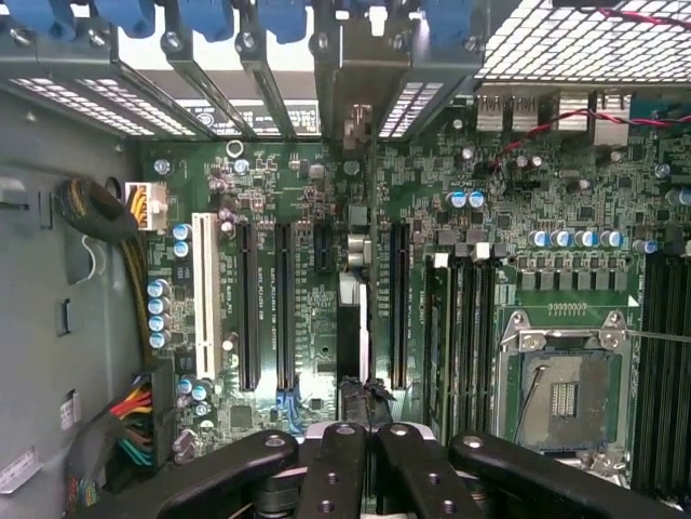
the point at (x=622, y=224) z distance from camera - 23.4 centimeters.
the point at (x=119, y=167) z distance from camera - 21.4 centimeters.
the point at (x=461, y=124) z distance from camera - 21.4 centimeters.
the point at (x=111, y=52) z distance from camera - 11.5 centimeters.
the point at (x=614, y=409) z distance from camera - 24.1 centimeters.
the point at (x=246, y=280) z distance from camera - 22.8 centimeters.
